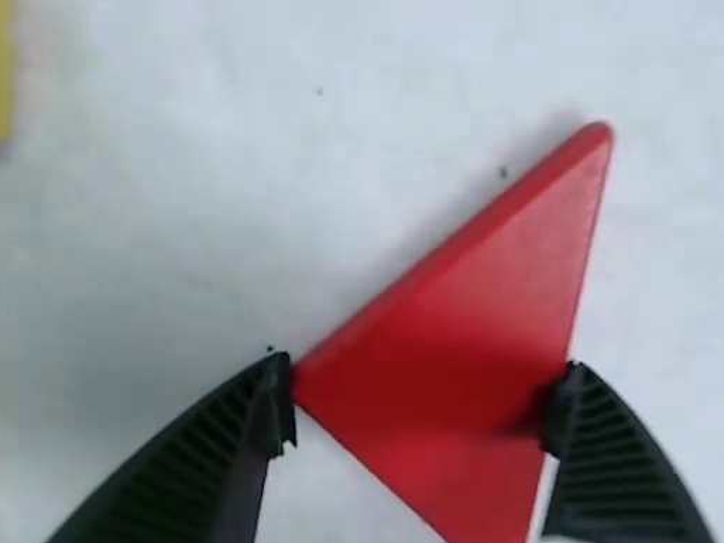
The real-world distance between the point at (693, 531) and the red triangle near (469, 365) is approximately 4.4 cm.
A string stretched from the point at (446, 423) to the point at (122, 208) would measure 7.1 cm.
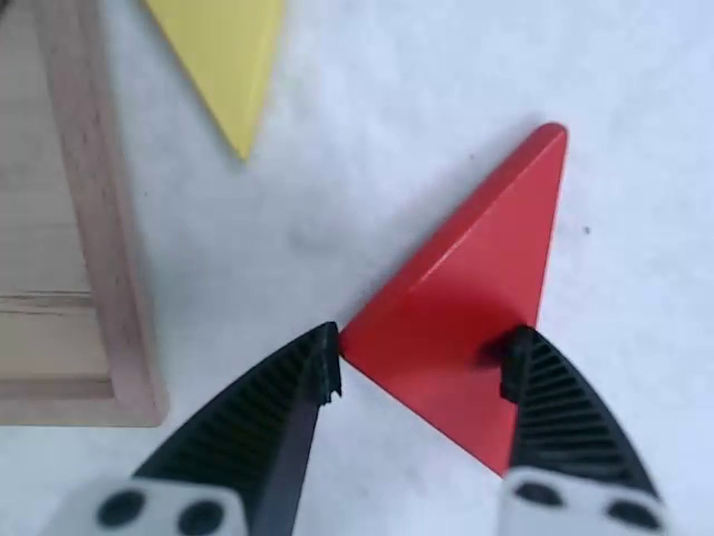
The real-world distance between the point at (140, 323) and the point at (478, 51) is approximately 10.2 cm.
A string stretched from the point at (38, 264) to the red triangle near (469, 290) would measure 10.7 cm.
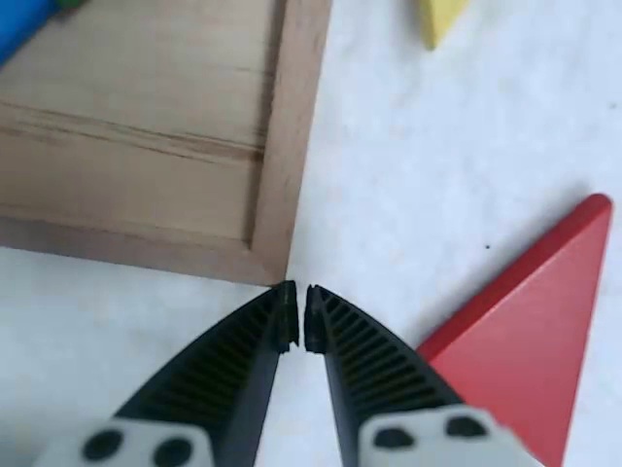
The real-world distance between the red triangle near (526, 322) and the point at (189, 33) is approximately 12.0 cm.
A string stretched from the point at (461, 325) to the point at (209, 397) would measure 7.8 cm.
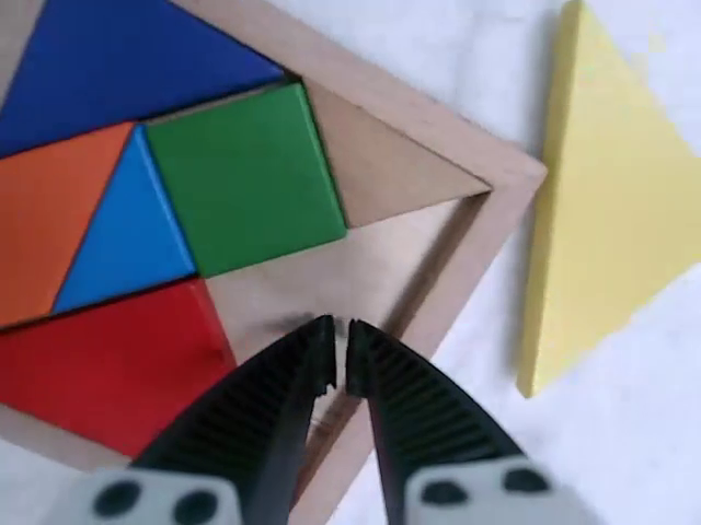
The real-world distance between the light blue triangle near (126, 241) and the point at (576, 335) is approximately 11.2 cm.
A string stretched from the dark blue triangle near (121, 60) to the green square near (246, 181) would measure 3.6 cm.
